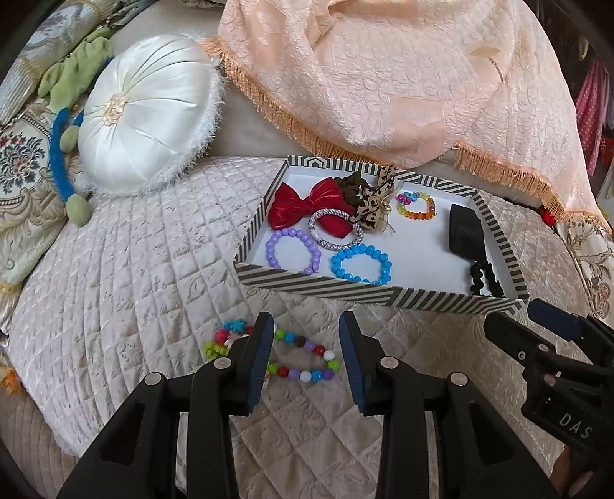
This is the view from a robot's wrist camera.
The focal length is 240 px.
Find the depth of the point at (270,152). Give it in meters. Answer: Roughly 0.483 meters
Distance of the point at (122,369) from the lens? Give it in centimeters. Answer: Roughly 16.1 centimeters
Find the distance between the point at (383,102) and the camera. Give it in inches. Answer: Roughly 13.4 inches
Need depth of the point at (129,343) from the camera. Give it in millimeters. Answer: Roughly 181 millimeters
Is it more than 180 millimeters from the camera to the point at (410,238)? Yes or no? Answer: Yes
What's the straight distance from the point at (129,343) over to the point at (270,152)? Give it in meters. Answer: Roughly 0.453 meters
